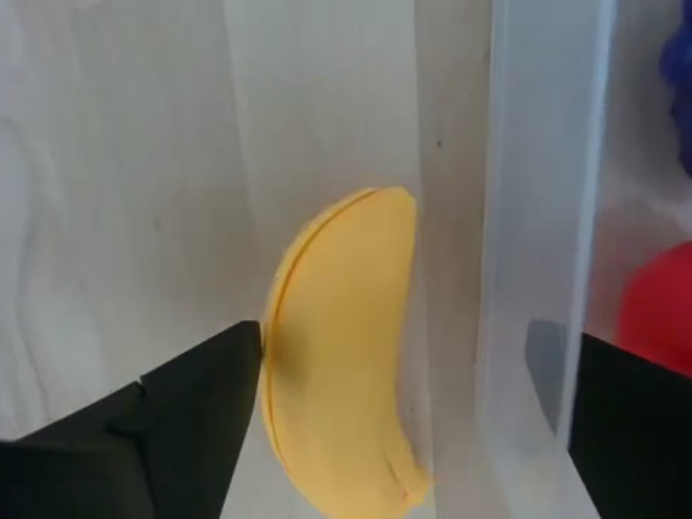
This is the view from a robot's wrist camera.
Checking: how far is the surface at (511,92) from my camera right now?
12.2cm

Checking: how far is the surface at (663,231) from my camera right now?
13.5cm

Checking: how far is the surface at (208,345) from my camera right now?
9.1cm

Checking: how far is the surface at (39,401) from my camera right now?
13.4cm

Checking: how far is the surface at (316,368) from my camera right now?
11.6cm

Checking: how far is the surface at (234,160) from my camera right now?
12.2cm

